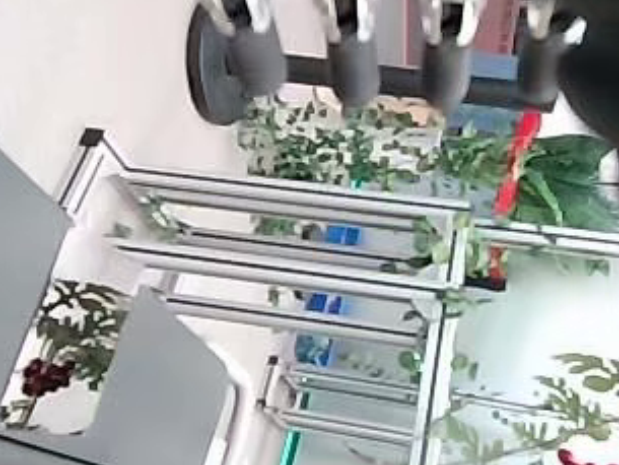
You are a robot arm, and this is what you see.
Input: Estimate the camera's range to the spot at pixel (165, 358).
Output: 56.5cm
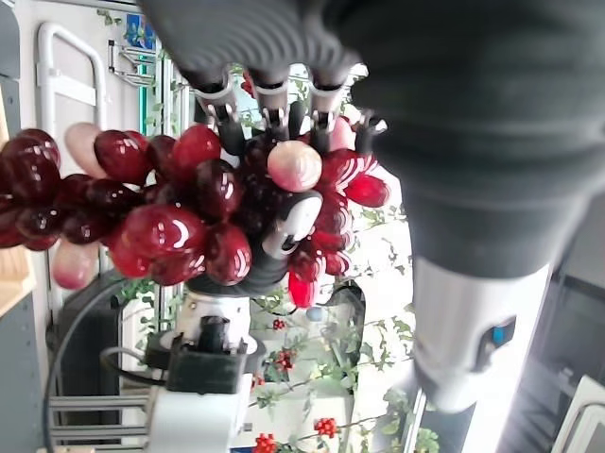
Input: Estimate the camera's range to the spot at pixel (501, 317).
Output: 8.8cm
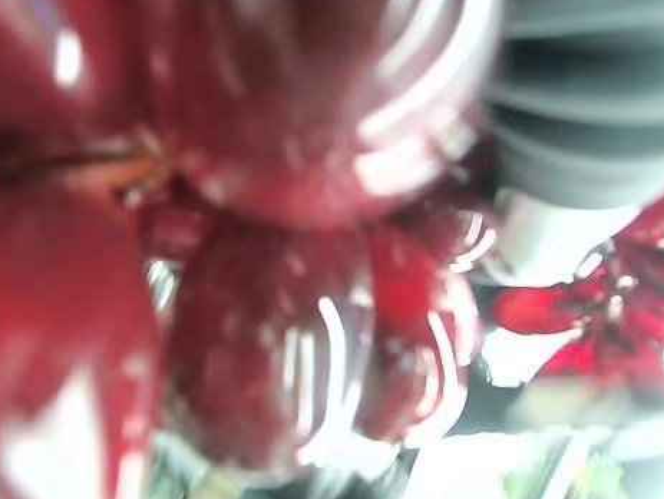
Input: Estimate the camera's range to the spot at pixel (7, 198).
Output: 6.9cm
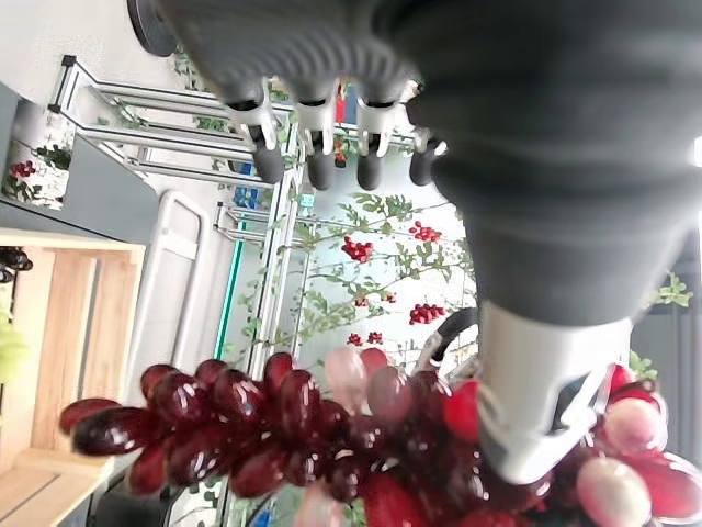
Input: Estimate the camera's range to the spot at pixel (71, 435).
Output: 12.5cm
